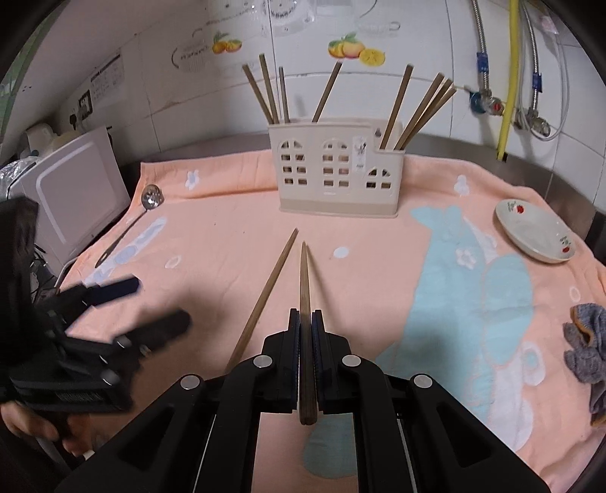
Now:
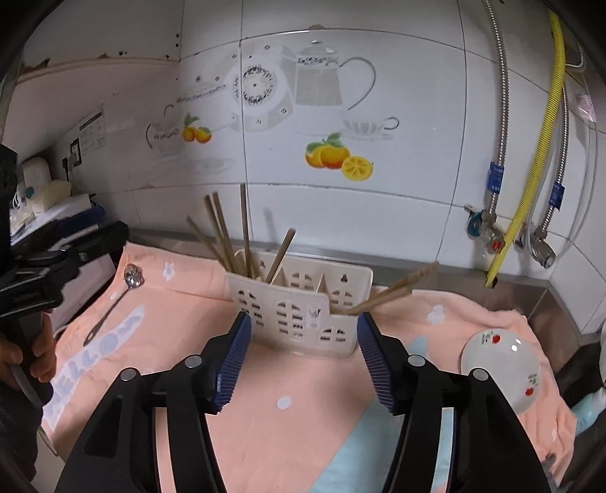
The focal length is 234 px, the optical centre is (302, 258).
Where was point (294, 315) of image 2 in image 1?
[340, 156]
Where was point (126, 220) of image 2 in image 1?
[143, 149]
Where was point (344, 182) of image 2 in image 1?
[362, 68]
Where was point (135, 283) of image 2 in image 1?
[154, 204]
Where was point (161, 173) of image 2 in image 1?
[187, 87]
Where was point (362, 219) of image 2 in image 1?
[382, 97]
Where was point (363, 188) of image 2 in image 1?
[379, 72]
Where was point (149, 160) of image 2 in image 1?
[174, 79]
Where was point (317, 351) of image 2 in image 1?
[362, 206]
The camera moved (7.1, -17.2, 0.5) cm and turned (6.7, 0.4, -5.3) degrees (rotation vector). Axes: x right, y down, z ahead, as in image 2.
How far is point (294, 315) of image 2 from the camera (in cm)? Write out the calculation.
Match in image 1: (340, 156)
Lens distortion: too large to triangulate
Estimated depth ≈ 30.1 cm
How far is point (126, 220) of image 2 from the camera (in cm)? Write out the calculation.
Match in image 1: (143, 149)
Lens distortion: too large to triangulate
Estimated depth ≈ 49.3 cm
